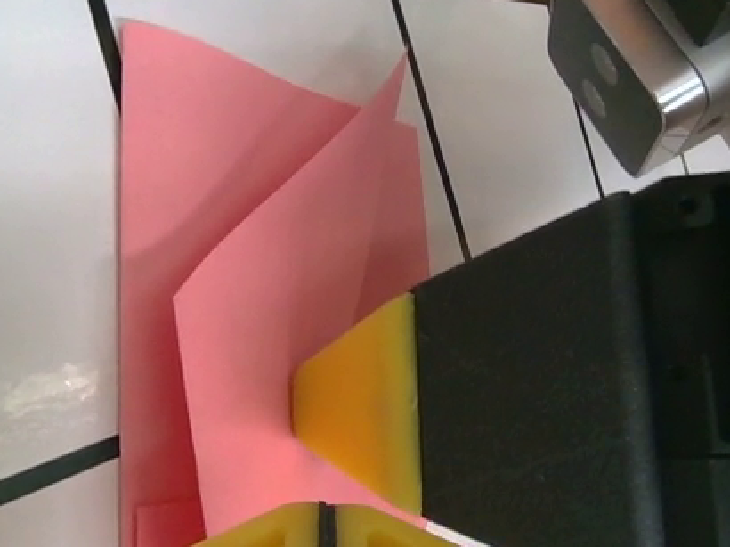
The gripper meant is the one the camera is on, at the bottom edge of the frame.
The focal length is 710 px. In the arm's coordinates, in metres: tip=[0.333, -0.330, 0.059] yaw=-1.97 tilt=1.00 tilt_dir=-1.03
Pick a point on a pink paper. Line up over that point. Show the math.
Pink paper: at (219, 132)
Going straight down, the gripper lands at: (146, 526)
Gap right in the image: about 0.011 m
Gap up in the image: about 0.083 m
Image right, in the arm's axes = (cos(yaw), sin(yaw)) = (cos(-1.97), sin(-1.97)) = (-0.389, -0.921)
Image up, in the arm's axes = (-sin(yaw), cos(yaw)) = (0.921, -0.389)
Move = gap right * image right + gap up * image up = 0.011 * (-0.389, -0.921) + 0.083 * (0.921, -0.389) = (0.072, -0.042) m
New position = tip + move = (0.333, -0.330) + (0.072, -0.042) = (0.405, -0.372) m
Distance to move = sqrt(0.072^2 + (-0.042)^2) = 0.083 m
Already lined up (within 0.02 m)? 0.083 >= 0.02, so no
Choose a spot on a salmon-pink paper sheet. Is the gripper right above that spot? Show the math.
Salmon-pink paper sheet: at (271, 198)
Going straight down, the gripper lands at: (146, 526)
Gap right in the image: about 0.024 m
Gap up in the image: about 0.070 m
Image right, in the arm's axes = (cos(yaw), sin(yaw)) = (cos(-1.97), sin(-1.97)) = (-0.389, -0.921)
Image up, in the arm's axes = (-sin(yaw), cos(yaw)) = (0.921, -0.389)
Move = gap right * image right + gap up * image up = 0.024 * (-0.389, -0.921) + 0.070 * (0.921, -0.389) = (0.055, -0.049) m
New position = tip + move = (0.333, -0.330) + (0.055, -0.049) = (0.388, -0.379) m
Distance to move = sqrt(0.055^2 + (-0.049)^2) = 0.074 m
Lined up (within 0.02 m)? 0.074 >= 0.02, so no
